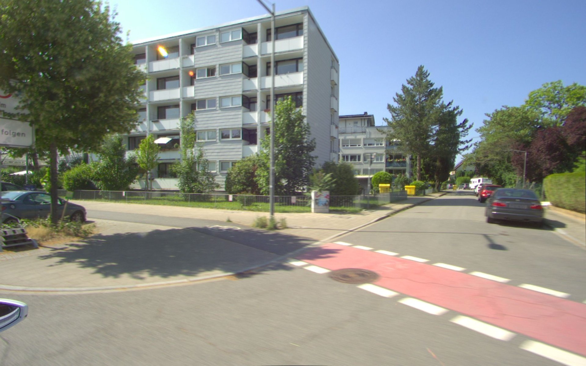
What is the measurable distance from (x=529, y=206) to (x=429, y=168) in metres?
43.9

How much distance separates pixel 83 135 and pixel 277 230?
20.6 ft

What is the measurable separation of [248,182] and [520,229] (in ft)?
50.1

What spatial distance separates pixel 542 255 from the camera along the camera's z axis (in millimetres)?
6437

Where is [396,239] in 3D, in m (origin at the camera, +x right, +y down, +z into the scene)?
(2.82, 1.34, 8.23)

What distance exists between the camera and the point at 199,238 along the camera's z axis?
8.08 m

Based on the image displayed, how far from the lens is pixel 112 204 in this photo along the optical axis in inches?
719

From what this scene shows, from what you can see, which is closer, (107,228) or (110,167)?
(107,228)

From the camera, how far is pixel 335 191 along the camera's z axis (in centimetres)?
1701

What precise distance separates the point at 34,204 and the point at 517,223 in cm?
1758

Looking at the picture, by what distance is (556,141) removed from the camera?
30381 mm

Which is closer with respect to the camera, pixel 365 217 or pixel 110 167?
pixel 365 217

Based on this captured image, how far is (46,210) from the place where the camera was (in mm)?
10135

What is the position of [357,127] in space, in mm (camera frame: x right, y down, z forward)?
(12023, -10972, 56126)

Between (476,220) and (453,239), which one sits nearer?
(453,239)

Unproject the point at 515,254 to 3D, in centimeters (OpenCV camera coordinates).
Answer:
(478, 136, 645)

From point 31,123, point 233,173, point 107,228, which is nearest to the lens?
point 31,123

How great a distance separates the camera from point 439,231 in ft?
30.8

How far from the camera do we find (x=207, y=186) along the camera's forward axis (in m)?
21.1

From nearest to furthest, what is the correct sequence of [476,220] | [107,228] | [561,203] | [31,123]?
[31,123] < [107,228] < [476,220] < [561,203]

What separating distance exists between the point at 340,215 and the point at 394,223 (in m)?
2.58

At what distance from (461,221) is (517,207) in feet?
6.35

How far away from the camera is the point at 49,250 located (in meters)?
6.58
